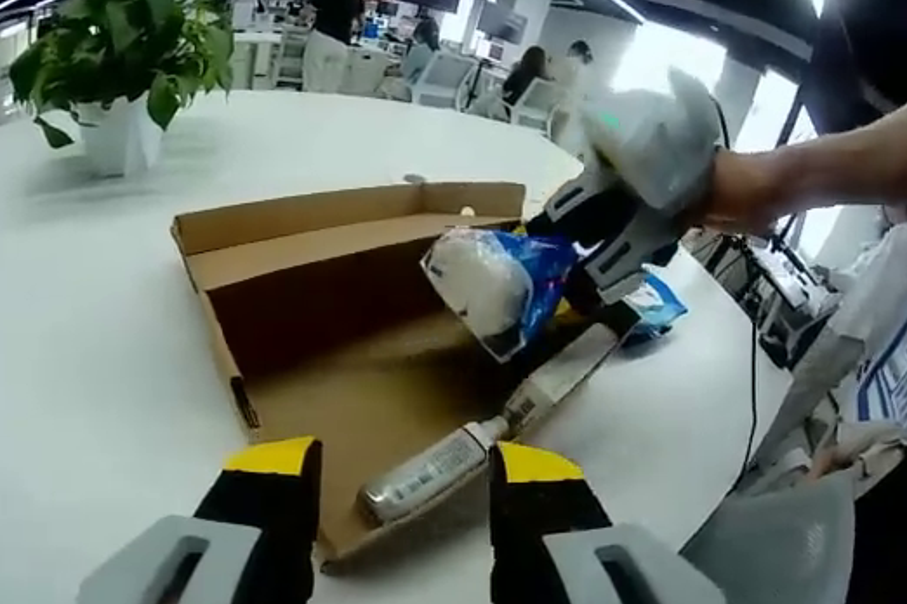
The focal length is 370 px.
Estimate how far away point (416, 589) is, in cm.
15.4
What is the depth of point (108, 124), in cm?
34.2
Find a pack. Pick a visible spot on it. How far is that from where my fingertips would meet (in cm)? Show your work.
Where the fingertips would meet: pixel (398, 414), depth ≈ 12.4 cm
Pack: pixel (494, 283), depth ≈ 21.0 cm
Forward = object depth - fingertip depth = 21.0 - 12.4 = 8.6 cm
Right of the fingertips ≈ 5.4 cm
Down from the fingertips ≈ -4.5 cm
Distance = √(forward² + right² + down²) = √(8.6² + 5.4² + (-4.5)²) = 11.1 cm
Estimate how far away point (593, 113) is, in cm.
17.2
